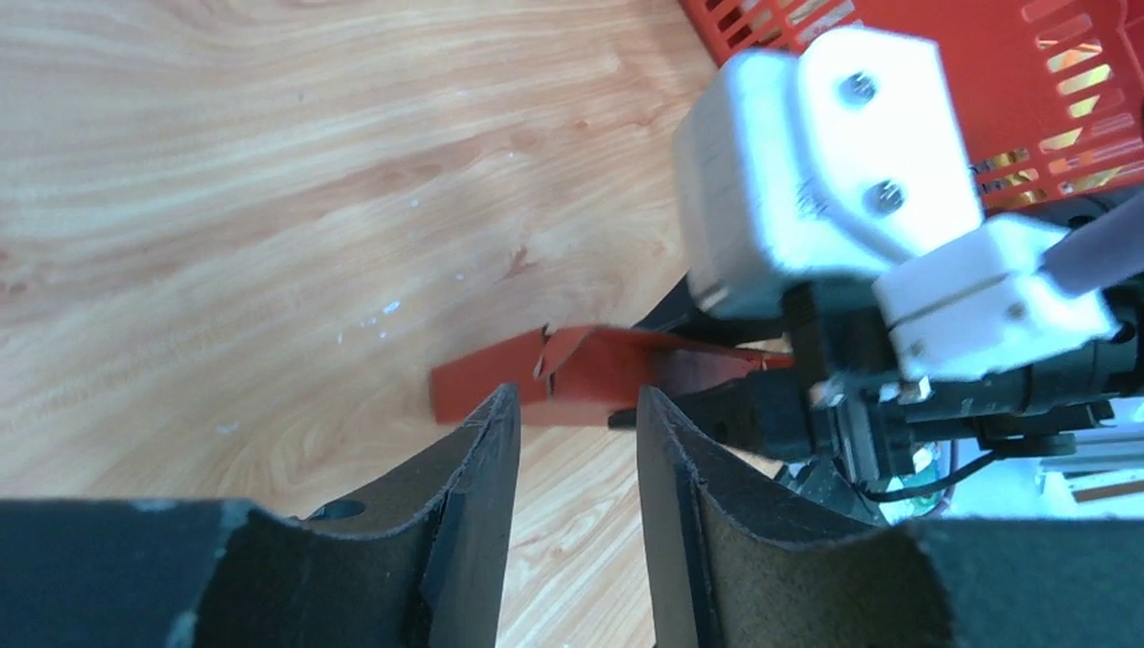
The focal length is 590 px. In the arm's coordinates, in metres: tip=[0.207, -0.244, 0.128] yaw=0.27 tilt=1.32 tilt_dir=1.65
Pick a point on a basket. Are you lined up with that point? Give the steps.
Basket: at (1042, 57)
Spot straight below the gripper: (576, 397)
Error right in the image ≈ 0.284 m
Error up in the image ≈ 0.233 m
Image right, in the arm's axes = (cos(yaw), sin(yaw)) = (cos(0.27), sin(0.27)) = (0.964, 0.267)
Image up, in the arm's axes = (-sin(yaw), cos(yaw)) = (-0.267, 0.964)
Move = error right × image right + error up × image up = 0.284 × (0.964, 0.267) + 0.233 × (-0.267, 0.964) = (0.212, 0.300) m
New position = tip + move = (0.207, -0.244) + (0.212, 0.300) = (0.419, 0.056) m
Distance to move = √(0.212² + 0.300²) = 0.367 m
Lined up (within 0.02 m)? 0.367 ≥ 0.02, so no
